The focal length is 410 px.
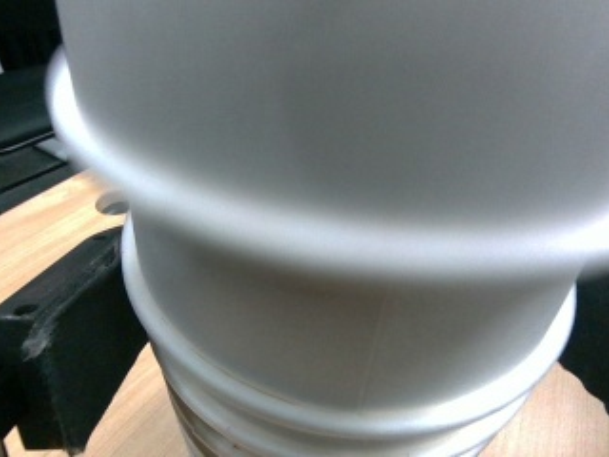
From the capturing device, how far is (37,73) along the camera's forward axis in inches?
46.02

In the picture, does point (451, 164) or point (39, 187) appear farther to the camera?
point (39, 187)

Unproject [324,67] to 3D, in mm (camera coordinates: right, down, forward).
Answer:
(2, -15, 39)

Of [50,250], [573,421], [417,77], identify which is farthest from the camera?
[50,250]

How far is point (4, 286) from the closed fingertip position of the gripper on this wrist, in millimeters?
380

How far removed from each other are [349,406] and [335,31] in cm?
5.3

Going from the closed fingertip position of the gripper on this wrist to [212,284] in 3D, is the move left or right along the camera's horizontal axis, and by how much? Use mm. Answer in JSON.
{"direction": "left", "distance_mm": 22}

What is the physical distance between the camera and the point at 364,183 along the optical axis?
4.5cm

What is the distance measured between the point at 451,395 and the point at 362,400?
0.58 inches

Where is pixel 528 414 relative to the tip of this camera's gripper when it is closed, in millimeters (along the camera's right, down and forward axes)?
(155, 129, 188)

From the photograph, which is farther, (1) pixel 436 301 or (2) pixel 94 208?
(2) pixel 94 208

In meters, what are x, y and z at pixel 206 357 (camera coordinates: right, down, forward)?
(-0.016, 0.021, 0.068)

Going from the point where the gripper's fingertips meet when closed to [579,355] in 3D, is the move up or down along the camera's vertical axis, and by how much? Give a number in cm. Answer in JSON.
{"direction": "down", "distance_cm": 1.7}

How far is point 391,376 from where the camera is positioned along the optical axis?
6.0 centimetres

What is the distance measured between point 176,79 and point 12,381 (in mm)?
55

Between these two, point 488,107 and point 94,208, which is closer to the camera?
point 488,107

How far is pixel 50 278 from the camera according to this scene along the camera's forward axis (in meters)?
0.073

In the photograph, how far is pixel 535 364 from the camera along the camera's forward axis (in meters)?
0.069

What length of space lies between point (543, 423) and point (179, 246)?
13.24 inches

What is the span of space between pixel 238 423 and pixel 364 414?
22 millimetres

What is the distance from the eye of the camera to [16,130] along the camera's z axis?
3.036ft

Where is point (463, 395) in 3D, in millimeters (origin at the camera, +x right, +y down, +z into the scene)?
(26, 27, 67)

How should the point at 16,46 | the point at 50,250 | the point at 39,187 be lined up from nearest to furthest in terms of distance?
the point at 50,250, the point at 39,187, the point at 16,46

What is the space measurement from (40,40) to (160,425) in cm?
191.5

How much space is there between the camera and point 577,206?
48 millimetres

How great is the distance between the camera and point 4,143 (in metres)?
0.903

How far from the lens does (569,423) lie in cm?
29.8
